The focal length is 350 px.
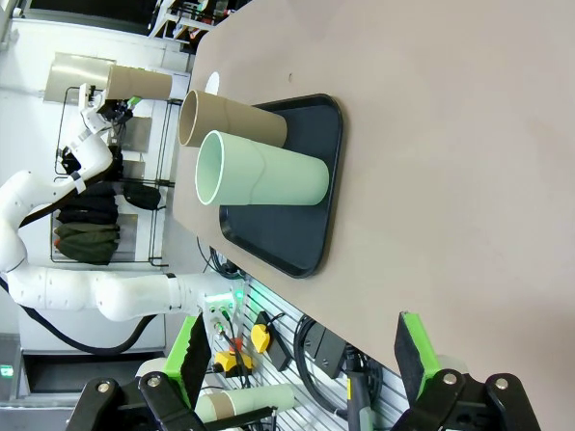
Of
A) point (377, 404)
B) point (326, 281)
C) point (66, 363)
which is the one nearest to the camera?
point (326, 281)

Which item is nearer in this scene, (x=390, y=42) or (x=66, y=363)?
(x=390, y=42)

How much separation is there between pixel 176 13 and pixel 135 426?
10.550 ft

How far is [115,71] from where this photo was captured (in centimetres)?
71.2

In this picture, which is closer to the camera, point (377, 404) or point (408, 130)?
point (408, 130)

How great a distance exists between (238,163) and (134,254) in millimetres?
4256

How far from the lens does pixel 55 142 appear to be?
3412 mm

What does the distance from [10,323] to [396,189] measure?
508.4 cm

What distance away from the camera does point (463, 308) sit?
294 mm

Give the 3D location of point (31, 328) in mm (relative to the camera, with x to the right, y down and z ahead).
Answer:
(-3422, 1475, 3598)

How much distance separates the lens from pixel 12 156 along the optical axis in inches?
123.49

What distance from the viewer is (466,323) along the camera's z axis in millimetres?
290

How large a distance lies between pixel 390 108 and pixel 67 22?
433.8cm

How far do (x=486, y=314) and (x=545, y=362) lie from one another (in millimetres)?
74

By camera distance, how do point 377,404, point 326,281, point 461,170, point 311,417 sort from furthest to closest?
point 311,417 → point 377,404 → point 326,281 → point 461,170

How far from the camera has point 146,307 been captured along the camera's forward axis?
854mm

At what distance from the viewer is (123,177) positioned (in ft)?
12.668

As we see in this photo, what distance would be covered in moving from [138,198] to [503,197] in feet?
13.139

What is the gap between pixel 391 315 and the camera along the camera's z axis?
0.367 metres

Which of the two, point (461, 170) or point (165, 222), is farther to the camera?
point (165, 222)

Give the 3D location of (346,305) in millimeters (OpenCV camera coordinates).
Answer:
(74, 113, 426)

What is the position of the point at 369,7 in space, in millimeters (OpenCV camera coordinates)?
(110, -285, 411)

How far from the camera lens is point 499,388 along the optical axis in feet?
0.285
